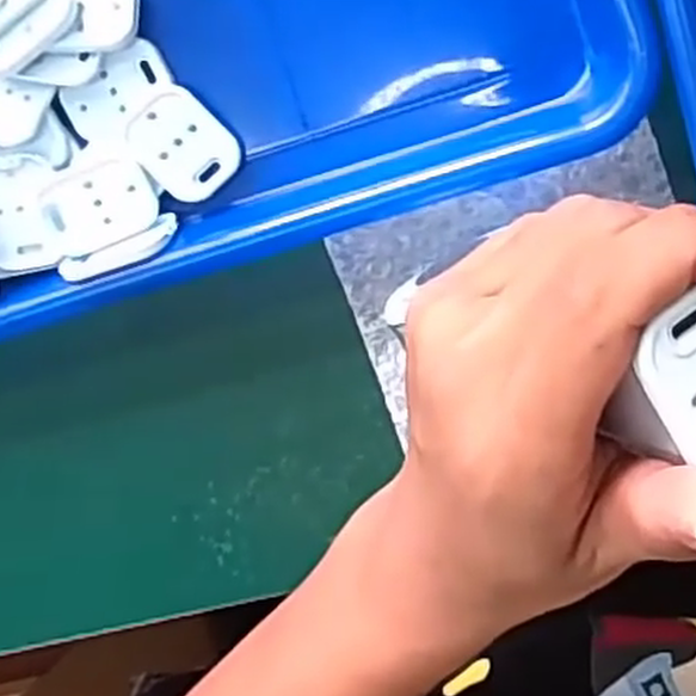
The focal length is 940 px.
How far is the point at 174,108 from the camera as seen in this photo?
329 millimetres

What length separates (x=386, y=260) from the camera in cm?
34.2

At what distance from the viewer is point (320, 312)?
0.35 metres

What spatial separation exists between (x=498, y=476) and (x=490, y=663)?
0.639 feet

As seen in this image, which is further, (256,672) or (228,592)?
(228,592)

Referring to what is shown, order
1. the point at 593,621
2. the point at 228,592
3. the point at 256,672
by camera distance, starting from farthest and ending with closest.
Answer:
the point at 228,592
the point at 593,621
the point at 256,672

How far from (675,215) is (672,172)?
5.49 inches

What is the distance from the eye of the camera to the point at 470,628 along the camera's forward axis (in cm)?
26.8

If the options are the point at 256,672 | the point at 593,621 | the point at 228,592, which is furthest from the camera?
the point at 228,592

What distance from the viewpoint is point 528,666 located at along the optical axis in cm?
36.8

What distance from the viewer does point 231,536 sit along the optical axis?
1.279ft

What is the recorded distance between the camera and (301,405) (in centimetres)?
36.9

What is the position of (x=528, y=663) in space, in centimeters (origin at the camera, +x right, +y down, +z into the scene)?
(6.8, 11.5, 36.9)

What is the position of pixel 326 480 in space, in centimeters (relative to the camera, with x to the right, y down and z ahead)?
(-0.7, 4.9, 37.4)

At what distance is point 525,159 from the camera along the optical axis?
306 millimetres

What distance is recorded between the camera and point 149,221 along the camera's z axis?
344mm

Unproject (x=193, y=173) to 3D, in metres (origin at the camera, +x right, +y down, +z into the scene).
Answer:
(-0.054, -0.062, 0.336)

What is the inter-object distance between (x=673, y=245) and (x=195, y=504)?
0.25 metres

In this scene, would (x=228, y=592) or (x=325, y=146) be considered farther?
(x=228, y=592)

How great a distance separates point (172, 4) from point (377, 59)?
0.07 m

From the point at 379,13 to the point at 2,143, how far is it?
140 mm

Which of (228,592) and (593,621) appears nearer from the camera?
(593,621)

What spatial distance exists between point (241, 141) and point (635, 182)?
0.463ft
